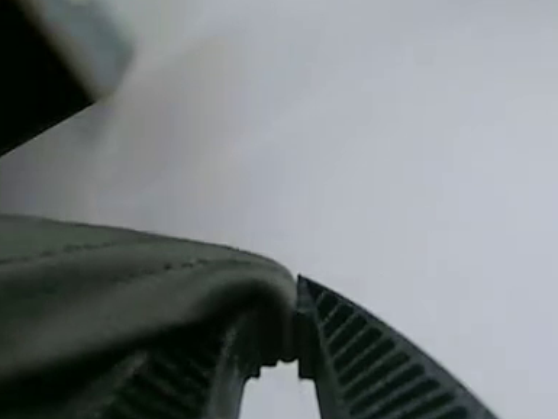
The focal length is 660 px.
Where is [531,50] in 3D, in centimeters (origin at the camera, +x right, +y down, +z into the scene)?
(26.1, -16.5, 65.8)

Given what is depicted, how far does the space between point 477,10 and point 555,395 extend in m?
0.42

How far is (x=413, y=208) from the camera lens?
0.59 metres

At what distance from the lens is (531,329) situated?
1.690 ft

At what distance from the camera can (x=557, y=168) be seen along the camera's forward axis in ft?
1.90

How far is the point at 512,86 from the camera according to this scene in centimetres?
63.8

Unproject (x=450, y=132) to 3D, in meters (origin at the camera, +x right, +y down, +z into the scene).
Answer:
(0.166, -0.075, 0.628)

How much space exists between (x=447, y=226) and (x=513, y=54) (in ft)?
0.71

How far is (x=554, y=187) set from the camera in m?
0.57

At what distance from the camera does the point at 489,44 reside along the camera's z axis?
67.3 centimetres

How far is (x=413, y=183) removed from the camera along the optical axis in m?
0.61

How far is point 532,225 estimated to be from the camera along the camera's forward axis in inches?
21.92

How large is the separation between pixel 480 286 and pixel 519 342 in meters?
0.06

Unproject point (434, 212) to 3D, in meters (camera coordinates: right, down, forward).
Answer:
(0.140, 0.003, 0.586)

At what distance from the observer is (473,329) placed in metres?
0.53
